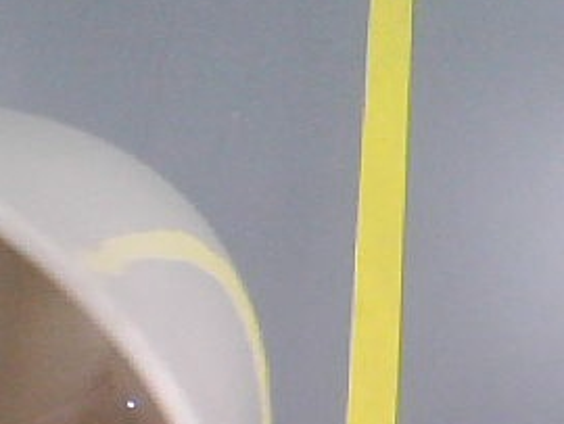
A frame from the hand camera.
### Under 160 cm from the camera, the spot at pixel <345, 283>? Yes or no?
Yes.

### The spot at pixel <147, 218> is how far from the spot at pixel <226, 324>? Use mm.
16 mm.

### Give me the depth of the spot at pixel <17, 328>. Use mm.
187 mm.

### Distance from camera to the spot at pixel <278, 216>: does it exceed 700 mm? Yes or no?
Yes.

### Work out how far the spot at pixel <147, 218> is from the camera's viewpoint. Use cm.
12.2 cm.

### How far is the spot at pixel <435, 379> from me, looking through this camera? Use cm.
114.2 cm.

